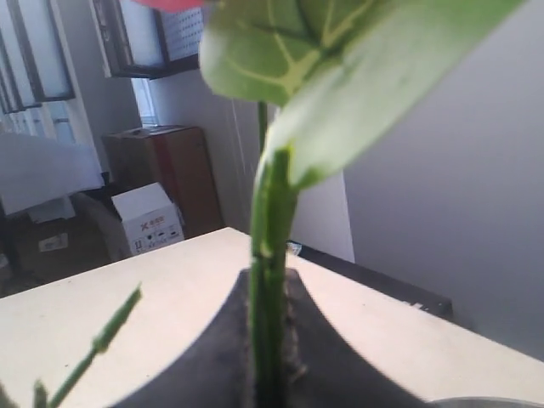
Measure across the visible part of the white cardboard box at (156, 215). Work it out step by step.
Real span ≈ 22.9 cm
Opposite edges: (122, 226), (176, 209)
Span in pixels = √((176 - 122)² + (226 - 209)²) = 57 px
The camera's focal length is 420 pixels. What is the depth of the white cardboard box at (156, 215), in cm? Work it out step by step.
Depth = focal length × real span / span in pixels = 420 × 22.9 / 57 = 168.7 cm
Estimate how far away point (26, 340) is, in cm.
61.0
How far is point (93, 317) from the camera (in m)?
0.65
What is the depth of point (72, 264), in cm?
175.3
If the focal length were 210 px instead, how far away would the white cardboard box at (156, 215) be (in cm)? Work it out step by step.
Depth = focal length × real span / span in pixels = 210 × 22.9 / 57 = 84.4 cm
